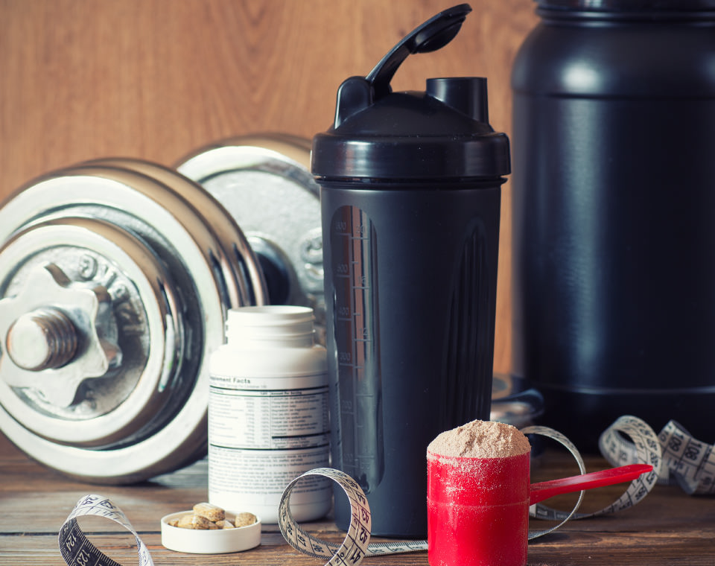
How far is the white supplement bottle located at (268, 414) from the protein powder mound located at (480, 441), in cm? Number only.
12.5
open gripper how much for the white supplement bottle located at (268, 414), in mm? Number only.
61
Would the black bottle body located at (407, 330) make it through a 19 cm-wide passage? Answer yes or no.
yes
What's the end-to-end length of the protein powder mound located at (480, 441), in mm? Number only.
47
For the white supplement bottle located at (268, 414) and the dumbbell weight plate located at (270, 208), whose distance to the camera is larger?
dumbbell weight plate
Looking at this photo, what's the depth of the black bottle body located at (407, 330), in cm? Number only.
72.7
